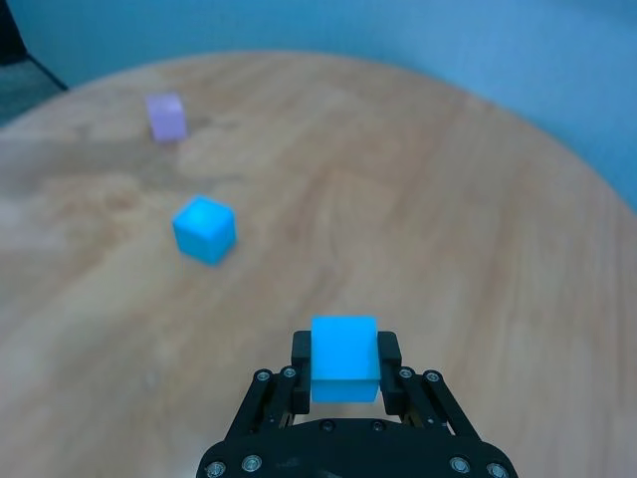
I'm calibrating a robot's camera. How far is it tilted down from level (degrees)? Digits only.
47
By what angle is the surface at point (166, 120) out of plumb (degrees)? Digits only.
1
